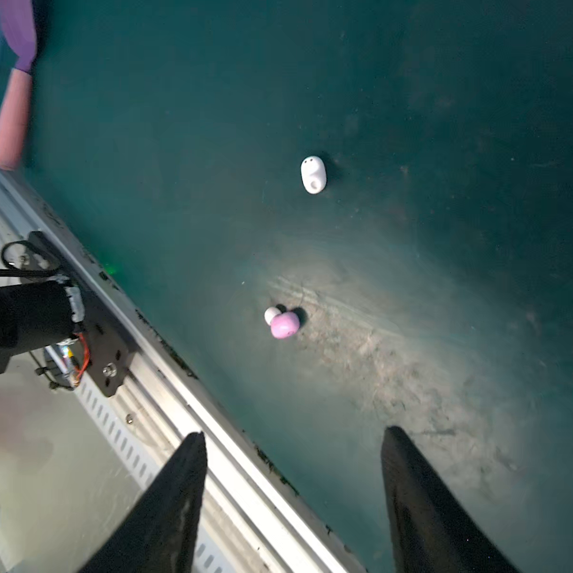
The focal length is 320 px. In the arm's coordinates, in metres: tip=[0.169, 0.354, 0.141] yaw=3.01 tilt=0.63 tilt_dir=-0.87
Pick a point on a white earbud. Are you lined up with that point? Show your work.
White earbud: pixel (313, 175)
Going straight down, the gripper lands at: (375, 334)
Error right in the picture: about -0.037 m
Error up in the picture: about 0.095 m
Picture right, in the arm's axes = (cos(yaw), sin(yaw)) = (cos(3.01), sin(3.01)) = (-0.991, 0.131)
Picture up, in the arm's axes = (-sin(yaw), cos(yaw)) = (-0.131, -0.991)
Move = error right * picture right + error up * picture up = -0.037 * (-0.991, 0.131) + 0.095 * (-0.131, -0.991) = (0.024, -0.099) m
Goal = tip + move = (0.169, 0.354) + (0.024, -0.099) = (0.193, 0.255) m
Length of the move = sqrt(0.024^2 + (-0.099)^2) = 0.102 m
Lined up (within 0.02 m)? 0.102 >= 0.02, so no
